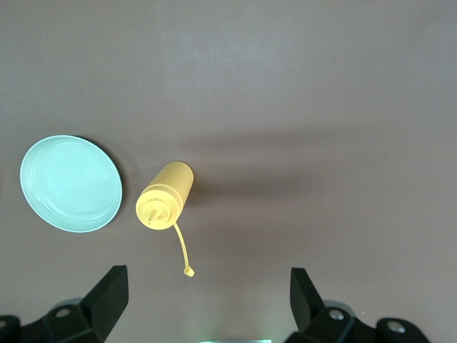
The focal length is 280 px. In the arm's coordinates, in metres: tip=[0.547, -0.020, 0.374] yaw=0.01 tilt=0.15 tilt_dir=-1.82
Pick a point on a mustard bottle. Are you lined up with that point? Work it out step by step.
Mustard bottle: at (164, 196)
Going straight down, the gripper lands at: (230, 153)
Gap right in the picture ≈ -0.087 m
Gap up in the picture ≈ -0.030 m
Picture right, in the arm's axes = (cos(yaw), sin(yaw)) = (cos(0.01), sin(0.01)) = (1.000, 0.010)
Picture up, in the arm's axes = (-sin(yaw), cos(yaw)) = (-0.010, 1.000)
Move = gap right × picture right + gap up × picture up = -0.087 × (1.000, 0.010) + (-0.030) × (-0.010, 1.000) = (-0.087, -0.031) m
Target = tip + move = (0.547, -0.020) + (-0.087, -0.031) = (0.460, -0.051) m
Length of the move = √((-0.087)² + (-0.031)²) = 0.092 m
Lined up (within 0.02 m)? 0.092 ≥ 0.02, so no
